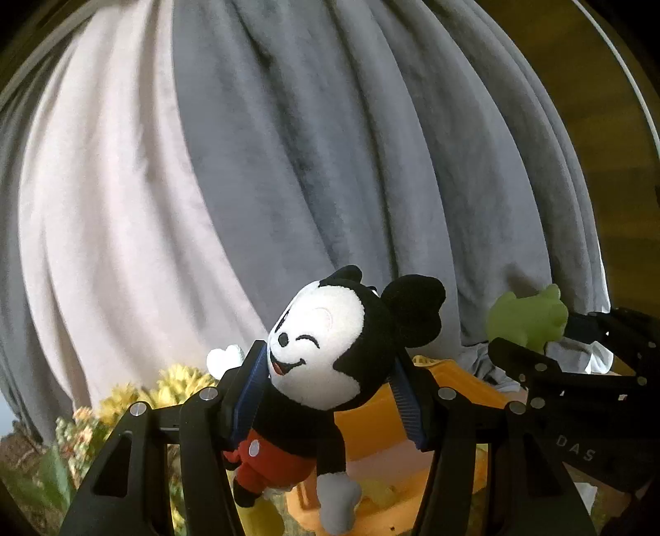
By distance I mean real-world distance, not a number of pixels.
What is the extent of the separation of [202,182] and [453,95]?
43.6cm

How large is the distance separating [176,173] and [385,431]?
55.3cm

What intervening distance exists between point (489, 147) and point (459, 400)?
401mm

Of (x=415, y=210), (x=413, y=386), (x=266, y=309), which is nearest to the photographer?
(x=413, y=386)

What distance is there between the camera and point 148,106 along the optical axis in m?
0.28

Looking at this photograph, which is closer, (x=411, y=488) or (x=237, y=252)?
(x=411, y=488)

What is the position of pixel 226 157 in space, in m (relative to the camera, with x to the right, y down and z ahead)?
(-0.143, -0.174, 0.309)

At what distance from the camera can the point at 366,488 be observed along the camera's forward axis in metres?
0.17

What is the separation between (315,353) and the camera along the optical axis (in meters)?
0.09

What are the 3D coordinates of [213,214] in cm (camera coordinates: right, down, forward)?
(-17.7, -10.3, 35.9)

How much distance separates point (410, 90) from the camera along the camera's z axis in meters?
0.36

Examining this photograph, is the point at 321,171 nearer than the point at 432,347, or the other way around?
the point at 321,171

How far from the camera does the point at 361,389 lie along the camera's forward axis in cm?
9.0

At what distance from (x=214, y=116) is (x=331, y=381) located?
1.272 ft

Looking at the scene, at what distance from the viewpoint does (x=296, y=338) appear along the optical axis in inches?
3.74

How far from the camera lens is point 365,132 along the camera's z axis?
1.118 ft

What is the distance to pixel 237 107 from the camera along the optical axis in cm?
27.4

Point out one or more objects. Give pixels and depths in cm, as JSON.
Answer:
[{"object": "frog", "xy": [526, 316], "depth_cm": 11.7}]
